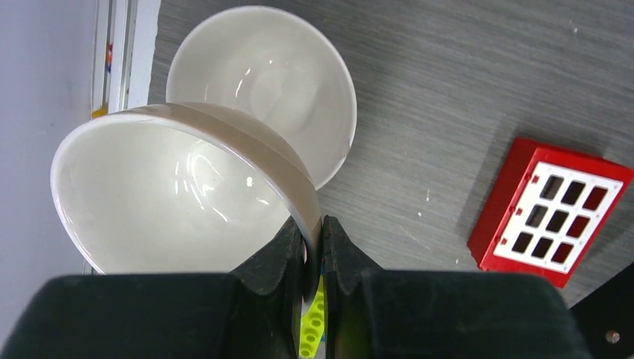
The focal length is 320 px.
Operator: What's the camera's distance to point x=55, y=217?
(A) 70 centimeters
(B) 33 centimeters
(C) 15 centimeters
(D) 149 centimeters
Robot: B
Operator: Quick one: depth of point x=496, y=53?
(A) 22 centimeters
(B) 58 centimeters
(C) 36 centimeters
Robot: A
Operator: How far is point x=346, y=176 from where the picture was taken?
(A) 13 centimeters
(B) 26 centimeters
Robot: B
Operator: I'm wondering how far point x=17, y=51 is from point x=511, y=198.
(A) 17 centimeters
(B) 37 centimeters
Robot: B
